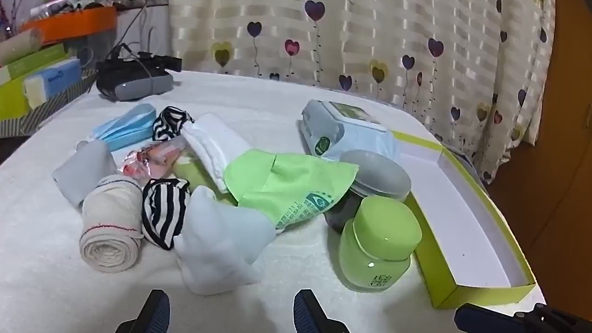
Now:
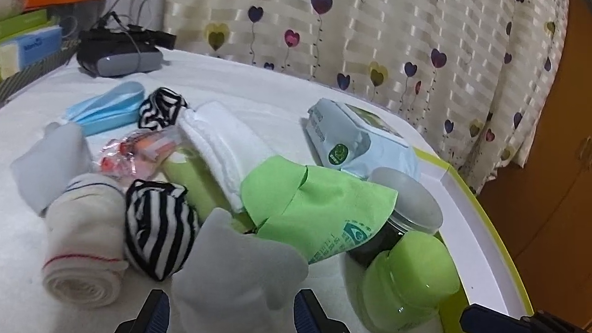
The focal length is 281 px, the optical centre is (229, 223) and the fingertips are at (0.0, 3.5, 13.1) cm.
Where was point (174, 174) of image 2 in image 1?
[180, 172]
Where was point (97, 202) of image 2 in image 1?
[120, 193]
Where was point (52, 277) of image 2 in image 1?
[87, 242]
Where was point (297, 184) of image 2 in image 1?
[269, 168]
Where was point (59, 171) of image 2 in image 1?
[90, 175]
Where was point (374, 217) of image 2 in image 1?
[335, 187]
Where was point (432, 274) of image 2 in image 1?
[390, 229]
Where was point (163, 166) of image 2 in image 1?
[173, 168]
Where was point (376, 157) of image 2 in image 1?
[351, 143]
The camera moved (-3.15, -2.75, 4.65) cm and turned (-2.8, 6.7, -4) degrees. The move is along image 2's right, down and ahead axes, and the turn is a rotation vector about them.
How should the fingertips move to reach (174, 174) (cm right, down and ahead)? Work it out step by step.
Match in image 1: (180, 172)
Lens distortion: small
With the camera's turn undone = (180, 172) rotated by (2.8, -6.7, 4) degrees = (149, 151)
Disparity in x = 149 - 174 = -25 px
Pixels from centre = 149 - 229 = -80 px
Depth = (focal length * move right - pixels from centre * move ahead) / disparity = (281 * (-3.15) - (-80) * 4.65) / (-25) = (-885.15 - (-372)) / (-25) = -513.15 / (-25) = 20.5 cm
Right of the camera ~ -4.2 cm
Down from the camera ~ -3.7 cm
Offset = (right, down, depth) - fingertips = (-4.2, -3.7, 20.5) - (0.0, 3.5, 13.1) = (-4.2, -7.2, 7.4) cm
If I closed now, would that point be between the fingertips? no
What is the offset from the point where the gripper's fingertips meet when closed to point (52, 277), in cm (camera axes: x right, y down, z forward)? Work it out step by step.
Match in image 1: (87, 242)
Lens distortion: too large to triangulate
Depth ~ 11.5 cm
Right of the camera ~ -8.6 cm
Down from the camera ~ 2.6 cm
Offset = (right, down, depth) - fingertips = (-8.6, 2.6, 11.5) - (0.0, 3.5, 13.1) = (-8.6, -0.9, -1.6) cm
If I closed now, would that point be between the fingertips? no
